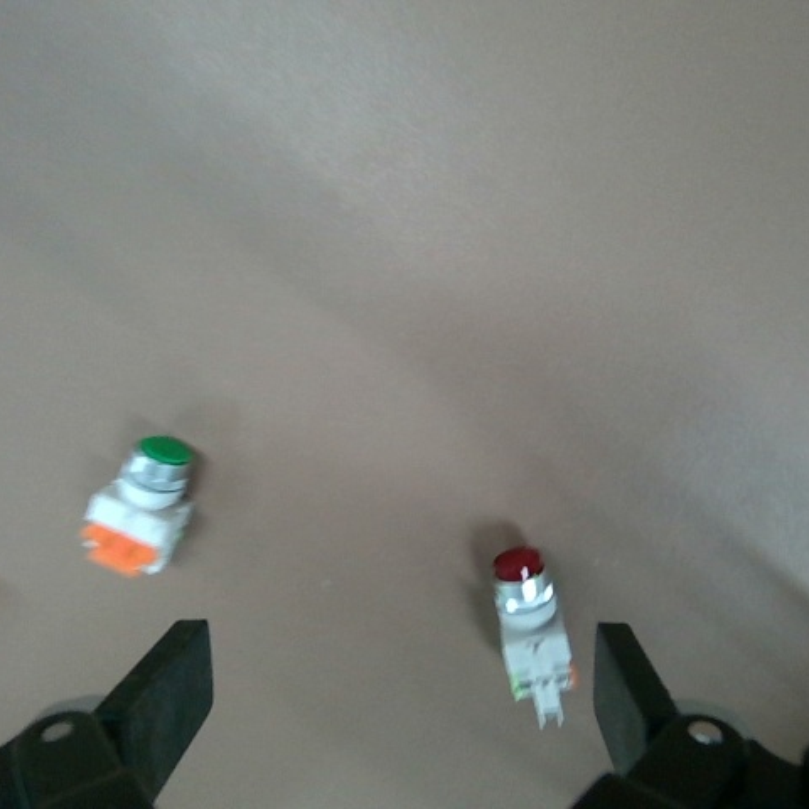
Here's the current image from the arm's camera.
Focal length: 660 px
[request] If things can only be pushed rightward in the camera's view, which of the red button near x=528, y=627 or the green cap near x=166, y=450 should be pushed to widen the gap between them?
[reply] the red button
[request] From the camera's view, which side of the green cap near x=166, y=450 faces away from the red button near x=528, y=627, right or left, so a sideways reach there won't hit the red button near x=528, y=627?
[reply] left
